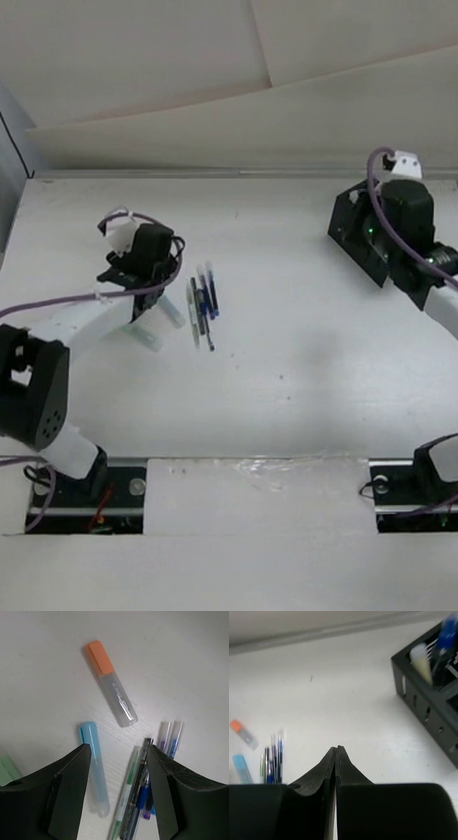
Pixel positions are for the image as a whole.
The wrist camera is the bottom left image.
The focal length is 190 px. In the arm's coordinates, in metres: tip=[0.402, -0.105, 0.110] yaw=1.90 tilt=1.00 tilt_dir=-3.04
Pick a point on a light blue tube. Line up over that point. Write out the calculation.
Light blue tube: pixel (94, 770)
Where the gripper would land: (97, 746)
Offset right in the picture ≈ -0.002 m
Offset up in the picture ≈ -0.030 m
Picture right, in the arm's axes = (cos(yaw), sin(yaw)) = (cos(1.90), sin(1.90)) = (-0.323, 0.946)
Picture up, in the arm's axes = (-sin(yaw), cos(yaw)) = (-0.946, -0.323)
Move = offset right * picture right + offset up * picture up = -0.002 * (-0.323, 0.946) + (-0.030) * (-0.946, -0.323) = (0.029, 0.008) m
New position = tip + move = (0.402, -0.105) + (0.029, 0.008) = (0.431, -0.097) m
Distance to move = sqrt(0.029^2 + 0.008^2) = 0.030 m
Lined up before moving (within 0.02 m)? 0.030 >= 0.02, so no
